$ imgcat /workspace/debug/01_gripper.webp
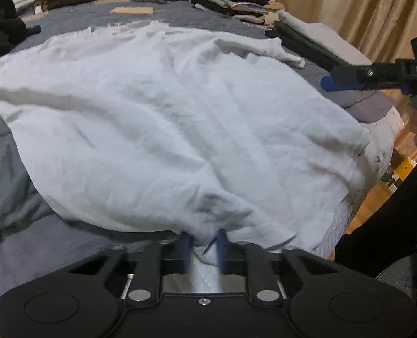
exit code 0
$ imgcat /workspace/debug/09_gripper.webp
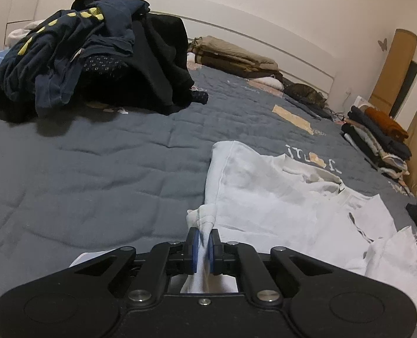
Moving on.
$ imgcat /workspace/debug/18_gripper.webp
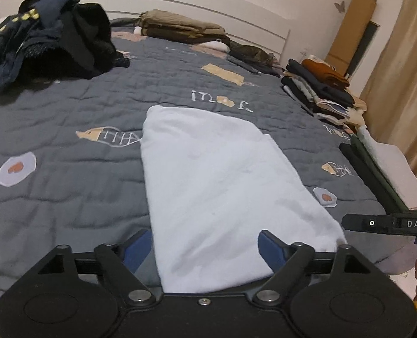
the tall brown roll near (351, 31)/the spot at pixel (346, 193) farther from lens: The tall brown roll near (351, 31).
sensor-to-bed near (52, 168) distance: 25.0 cm.
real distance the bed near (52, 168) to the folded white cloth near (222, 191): 23.9 cm.
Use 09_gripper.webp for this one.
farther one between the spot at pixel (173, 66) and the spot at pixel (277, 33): The spot at pixel (277, 33).
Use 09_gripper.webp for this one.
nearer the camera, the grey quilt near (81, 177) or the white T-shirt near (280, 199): The grey quilt.
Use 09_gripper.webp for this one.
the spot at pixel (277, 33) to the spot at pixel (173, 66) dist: 147.0 cm.
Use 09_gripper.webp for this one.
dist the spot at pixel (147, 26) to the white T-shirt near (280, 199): 46.2 cm.
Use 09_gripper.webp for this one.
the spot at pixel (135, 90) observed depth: 40.7 cm.
